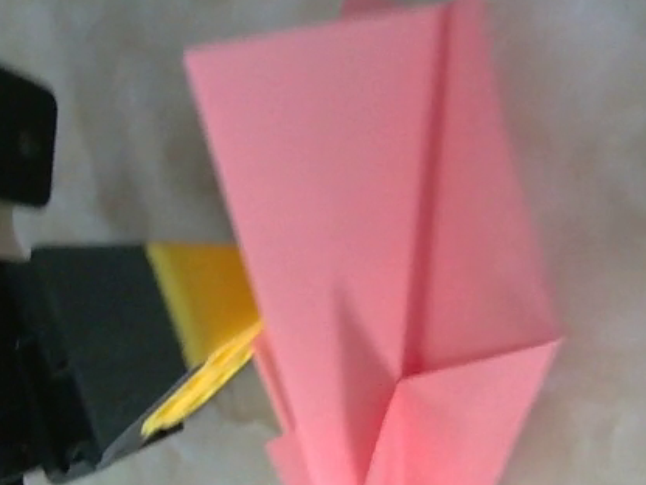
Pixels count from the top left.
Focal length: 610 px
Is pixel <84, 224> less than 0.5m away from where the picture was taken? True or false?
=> True
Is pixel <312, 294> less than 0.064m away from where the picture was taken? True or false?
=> False
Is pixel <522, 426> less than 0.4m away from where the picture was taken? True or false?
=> True
